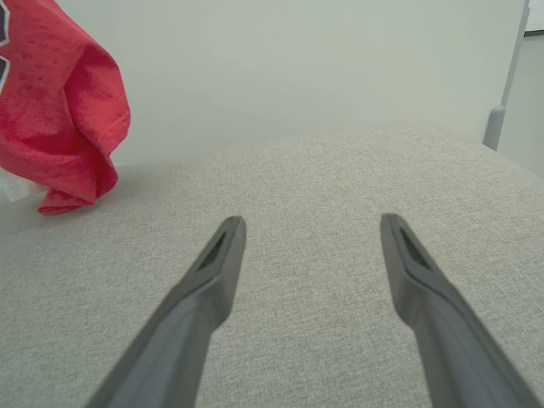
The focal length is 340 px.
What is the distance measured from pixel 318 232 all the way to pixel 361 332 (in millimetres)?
96

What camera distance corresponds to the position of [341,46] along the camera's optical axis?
689mm

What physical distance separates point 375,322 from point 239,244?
14.7 centimetres

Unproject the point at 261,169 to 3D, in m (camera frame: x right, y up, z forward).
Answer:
(-0.011, 0.039, 0.387)

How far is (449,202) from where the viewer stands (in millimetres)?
302

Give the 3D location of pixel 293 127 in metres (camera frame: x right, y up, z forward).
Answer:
(0.051, 0.175, 0.767)

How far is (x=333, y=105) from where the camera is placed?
0.755 metres

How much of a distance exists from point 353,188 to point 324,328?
160 mm

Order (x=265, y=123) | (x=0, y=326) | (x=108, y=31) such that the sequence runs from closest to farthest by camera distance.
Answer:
(x=0, y=326) → (x=108, y=31) → (x=265, y=123)

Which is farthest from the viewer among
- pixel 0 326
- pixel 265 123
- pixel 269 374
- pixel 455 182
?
pixel 265 123

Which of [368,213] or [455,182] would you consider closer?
[368,213]

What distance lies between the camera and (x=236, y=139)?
2.493 feet

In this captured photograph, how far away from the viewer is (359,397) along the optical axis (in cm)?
17.9

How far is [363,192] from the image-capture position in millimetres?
326

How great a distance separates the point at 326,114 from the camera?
766 millimetres

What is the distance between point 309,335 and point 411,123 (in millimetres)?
398

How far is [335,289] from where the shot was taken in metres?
0.234

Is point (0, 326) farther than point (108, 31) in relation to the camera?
No

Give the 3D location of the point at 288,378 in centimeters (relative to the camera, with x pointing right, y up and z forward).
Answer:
(0.9, -9.9, 19.1)

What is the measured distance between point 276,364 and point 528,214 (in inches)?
9.99

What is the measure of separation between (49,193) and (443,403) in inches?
15.14

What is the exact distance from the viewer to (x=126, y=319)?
0.231 metres

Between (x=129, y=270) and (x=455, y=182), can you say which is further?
(x=455, y=182)
